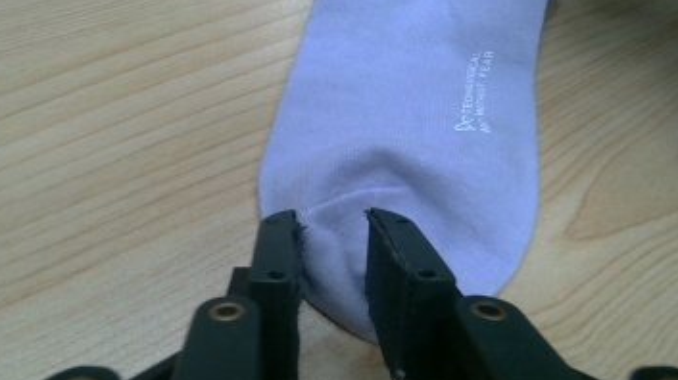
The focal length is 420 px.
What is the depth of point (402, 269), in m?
0.074
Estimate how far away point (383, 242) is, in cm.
8.3
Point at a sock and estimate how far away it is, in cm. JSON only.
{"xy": [404, 139], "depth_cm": 11.4}
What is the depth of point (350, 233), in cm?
9.9
